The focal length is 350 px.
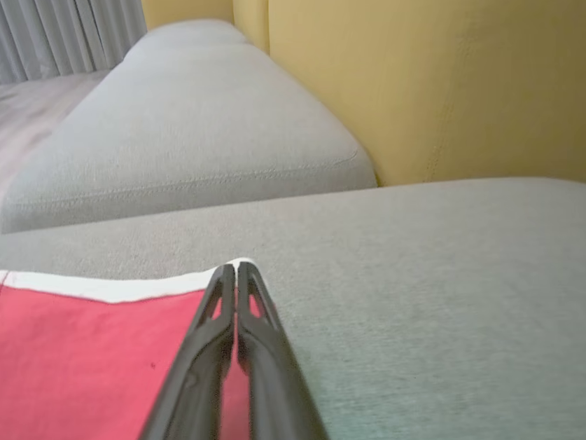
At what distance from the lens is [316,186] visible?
486 mm

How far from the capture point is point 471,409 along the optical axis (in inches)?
6.29

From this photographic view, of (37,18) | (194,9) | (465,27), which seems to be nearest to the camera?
(465,27)

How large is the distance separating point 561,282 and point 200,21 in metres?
2.378

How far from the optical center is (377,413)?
0.154 m

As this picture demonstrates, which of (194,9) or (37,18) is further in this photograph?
(37,18)

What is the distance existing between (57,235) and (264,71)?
2.300ft

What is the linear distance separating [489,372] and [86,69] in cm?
372.6

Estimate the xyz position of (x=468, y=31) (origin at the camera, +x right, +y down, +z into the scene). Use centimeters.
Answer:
(17.9, -19.5, 40.3)

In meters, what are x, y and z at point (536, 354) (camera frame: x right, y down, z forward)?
(0.121, 0.067, 0.187)

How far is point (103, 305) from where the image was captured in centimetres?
14.4

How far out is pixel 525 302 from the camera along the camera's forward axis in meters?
0.219

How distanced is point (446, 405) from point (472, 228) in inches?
6.39

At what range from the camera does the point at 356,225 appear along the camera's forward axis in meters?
0.289

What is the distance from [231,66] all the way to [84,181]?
0.597 m

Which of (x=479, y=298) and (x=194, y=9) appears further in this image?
(x=194, y=9)

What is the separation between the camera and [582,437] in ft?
0.502

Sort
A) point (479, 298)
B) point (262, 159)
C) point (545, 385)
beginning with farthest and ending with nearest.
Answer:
point (262, 159) > point (479, 298) > point (545, 385)

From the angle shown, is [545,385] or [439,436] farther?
[545,385]

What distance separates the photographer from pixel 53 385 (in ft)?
0.372

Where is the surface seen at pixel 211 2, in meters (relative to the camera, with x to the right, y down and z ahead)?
(-0.531, -1.405, 2.268)

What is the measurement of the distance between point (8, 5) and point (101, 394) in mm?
3822

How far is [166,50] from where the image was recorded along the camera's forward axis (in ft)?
3.969
